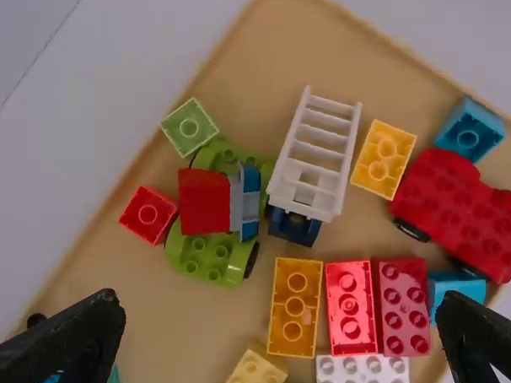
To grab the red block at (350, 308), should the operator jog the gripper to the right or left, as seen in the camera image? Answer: right
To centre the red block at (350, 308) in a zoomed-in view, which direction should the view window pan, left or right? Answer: right
